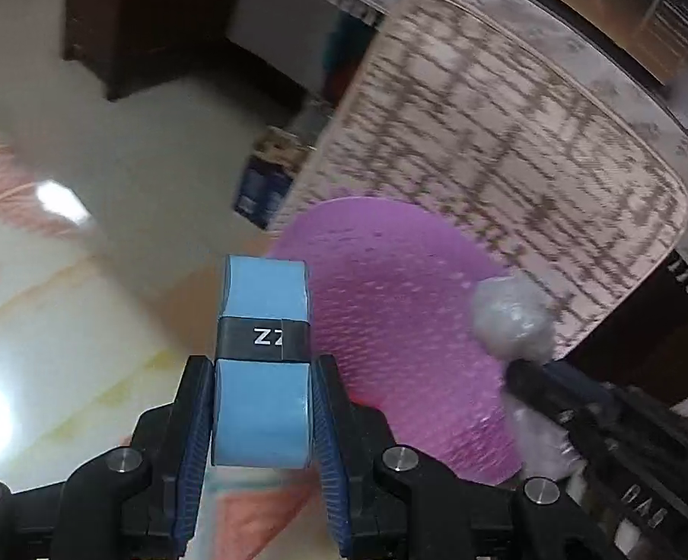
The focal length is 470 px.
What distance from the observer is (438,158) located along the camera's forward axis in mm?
510

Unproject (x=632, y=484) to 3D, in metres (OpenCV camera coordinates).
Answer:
(0.105, 0.072, 0.132)

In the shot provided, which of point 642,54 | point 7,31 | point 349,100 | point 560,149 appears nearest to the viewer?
point 560,149

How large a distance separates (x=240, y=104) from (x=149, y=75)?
352mm

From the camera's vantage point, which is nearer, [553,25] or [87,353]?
[87,353]

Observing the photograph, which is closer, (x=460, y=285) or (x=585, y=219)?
(x=460, y=285)

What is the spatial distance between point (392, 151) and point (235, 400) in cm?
46.5

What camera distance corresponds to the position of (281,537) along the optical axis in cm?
19.4

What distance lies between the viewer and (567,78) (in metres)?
0.42

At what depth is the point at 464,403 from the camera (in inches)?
14.42

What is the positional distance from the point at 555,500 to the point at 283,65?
1741mm

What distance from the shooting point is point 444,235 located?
13.90 inches

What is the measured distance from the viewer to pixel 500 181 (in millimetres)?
488

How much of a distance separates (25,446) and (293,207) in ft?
1.63

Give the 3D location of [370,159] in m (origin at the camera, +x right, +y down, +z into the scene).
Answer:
(0.034, -0.143, 0.547)

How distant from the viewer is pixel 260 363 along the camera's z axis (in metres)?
0.12

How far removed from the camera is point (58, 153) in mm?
1162

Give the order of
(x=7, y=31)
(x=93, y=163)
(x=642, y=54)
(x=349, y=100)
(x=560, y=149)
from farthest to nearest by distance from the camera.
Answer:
1. (x=7, y=31)
2. (x=93, y=163)
3. (x=642, y=54)
4. (x=349, y=100)
5. (x=560, y=149)

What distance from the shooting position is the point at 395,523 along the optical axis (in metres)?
0.07

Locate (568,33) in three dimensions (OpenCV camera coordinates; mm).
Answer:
(371, -370, 604)

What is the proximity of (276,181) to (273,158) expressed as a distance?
61mm

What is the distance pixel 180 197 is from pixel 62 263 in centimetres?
110.0

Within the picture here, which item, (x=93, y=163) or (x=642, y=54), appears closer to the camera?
(x=642, y=54)
